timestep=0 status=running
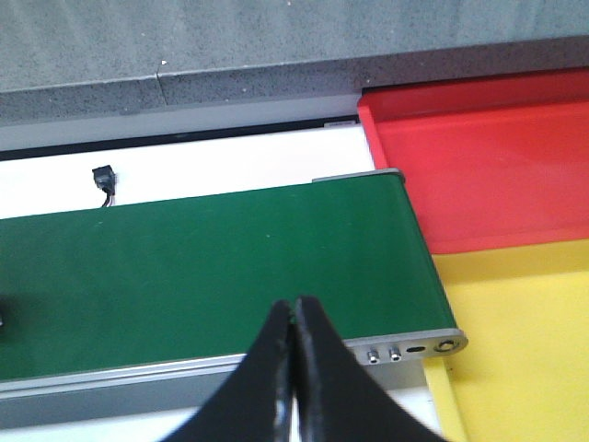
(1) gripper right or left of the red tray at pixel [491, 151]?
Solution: left
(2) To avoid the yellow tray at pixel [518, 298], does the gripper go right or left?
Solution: left
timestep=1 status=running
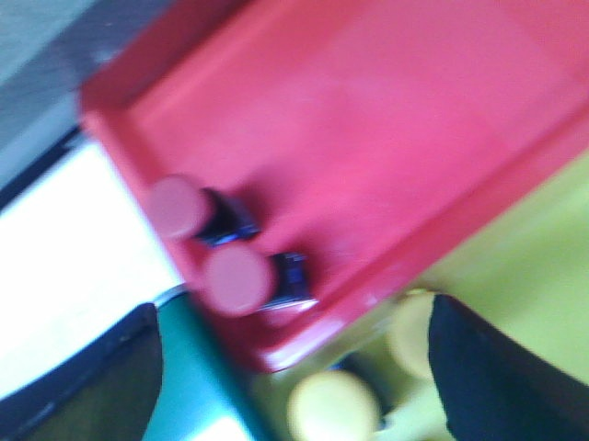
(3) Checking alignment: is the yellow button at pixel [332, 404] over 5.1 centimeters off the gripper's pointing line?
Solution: yes
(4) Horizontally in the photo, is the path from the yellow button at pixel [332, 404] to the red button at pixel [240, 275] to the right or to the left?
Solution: left
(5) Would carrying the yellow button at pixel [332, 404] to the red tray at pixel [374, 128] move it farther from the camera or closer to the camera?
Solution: farther
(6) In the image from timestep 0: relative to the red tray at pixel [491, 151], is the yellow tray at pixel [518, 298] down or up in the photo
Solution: down
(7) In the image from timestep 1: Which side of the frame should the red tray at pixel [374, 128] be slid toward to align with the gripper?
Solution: left
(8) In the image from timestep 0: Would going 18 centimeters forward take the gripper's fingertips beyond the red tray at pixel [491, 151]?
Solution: no
